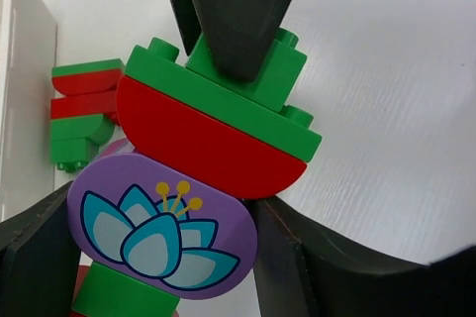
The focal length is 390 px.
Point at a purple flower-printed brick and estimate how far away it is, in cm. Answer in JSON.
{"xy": [146, 221], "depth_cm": 12.1}
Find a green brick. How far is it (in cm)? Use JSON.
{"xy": [136, 308], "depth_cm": 13.0}
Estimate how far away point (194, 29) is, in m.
0.139
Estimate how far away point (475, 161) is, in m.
0.297
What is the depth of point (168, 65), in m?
0.113
